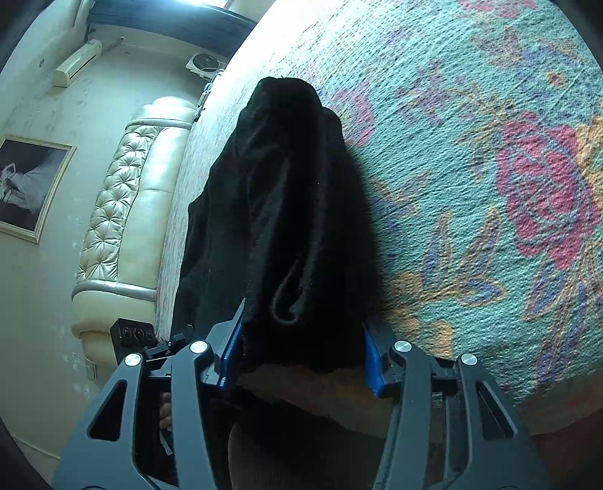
The z-distance from the camera to the bunched fabric at <294, 225> is 116 mm.
The estimated depth of the surface at <421, 303> from the camera is 108 mm.
From where the picture was taken, the surface at <320, 258> is about 106 mm away.
Seen from the camera, the surface at <407, 157> lies at a depth of 128 mm.
Behind the surface at <455, 139>, at a greater camera distance, sits the surface at <359, 180>, by 59 mm.
